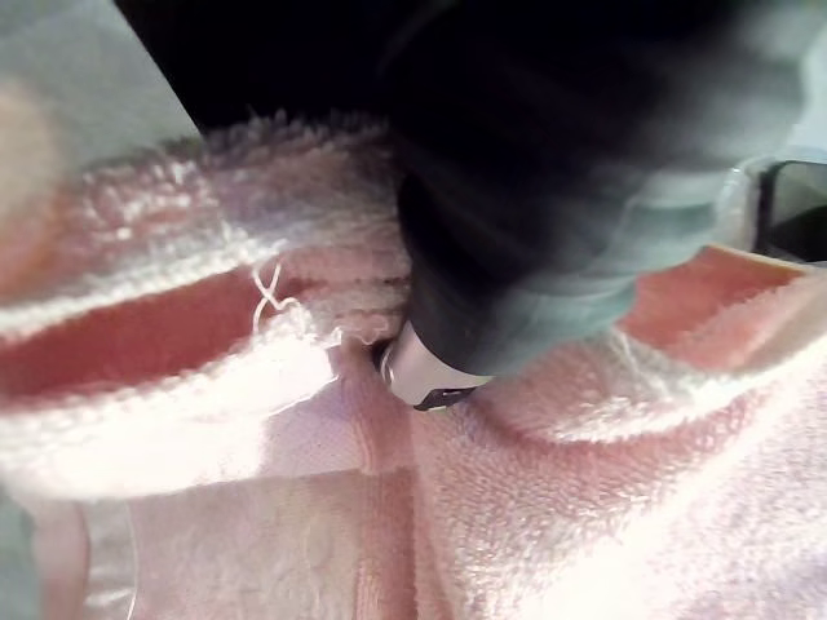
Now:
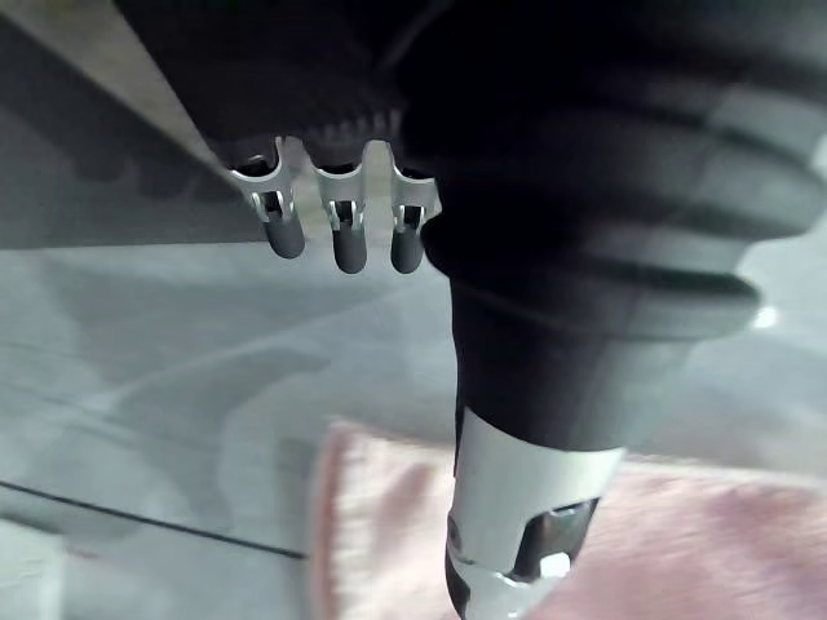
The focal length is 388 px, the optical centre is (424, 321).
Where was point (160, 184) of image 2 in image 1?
out of view
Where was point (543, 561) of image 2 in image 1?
on the gripper
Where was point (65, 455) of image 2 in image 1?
out of view
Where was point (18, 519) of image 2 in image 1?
out of view
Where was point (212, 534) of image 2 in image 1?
out of view
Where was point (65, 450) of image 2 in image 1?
out of view
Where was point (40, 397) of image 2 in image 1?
out of view
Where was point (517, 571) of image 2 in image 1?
on the gripper
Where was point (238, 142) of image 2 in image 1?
on the gripper
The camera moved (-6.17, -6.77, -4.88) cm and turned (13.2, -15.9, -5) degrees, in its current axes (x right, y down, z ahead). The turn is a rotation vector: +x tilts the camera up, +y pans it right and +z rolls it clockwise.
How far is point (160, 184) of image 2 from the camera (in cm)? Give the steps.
Same point in image 1: out of view, so can't triangulate
Depth by eye ≈ 24.6 cm
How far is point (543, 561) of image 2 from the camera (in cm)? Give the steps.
Same point in image 1: it moves with the camera, so can't triangulate
Depth by eye ≈ 8.6 cm
